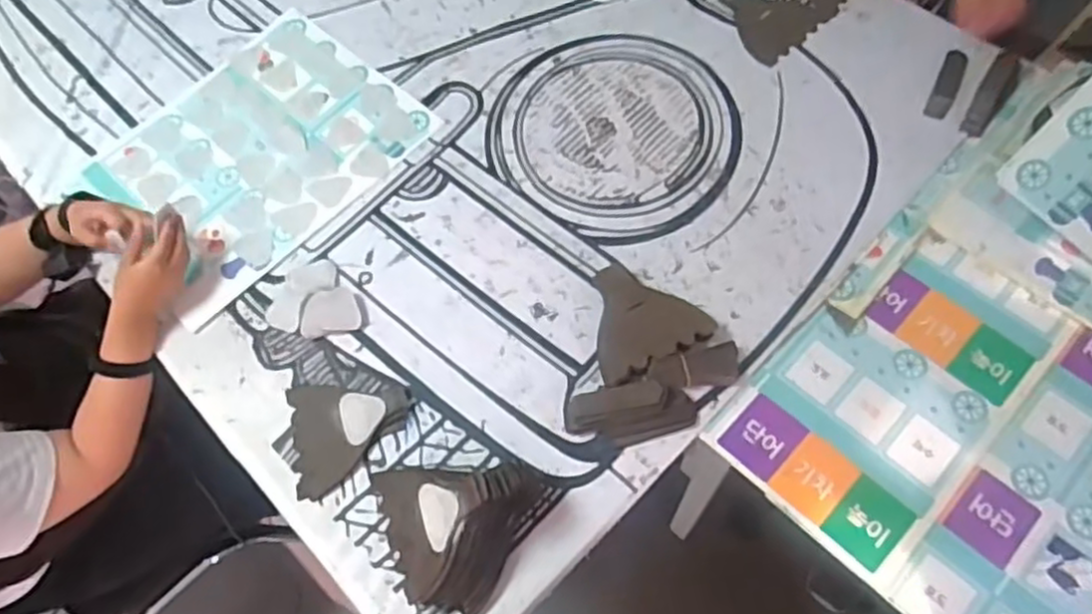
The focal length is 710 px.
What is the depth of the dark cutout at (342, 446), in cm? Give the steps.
Edges: (289, 403), (411, 403)
Physical size ≈ 15.3 cm
Size in the image = 411 − 289 = 122 px
Depth = focal length × physical size ÷ size in the image = 710 × 15.3 ÷ 122 = 89.0 cm
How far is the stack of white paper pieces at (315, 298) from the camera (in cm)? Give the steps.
Edges: (264, 313), (365, 313)
Physical size ≈ 13.8 cm
Size in the image = 365 − 264 = 101 px
Depth = focal length × physical size ÷ size in the image = 710 × 13.8 ÷ 101 = 97.0 cm
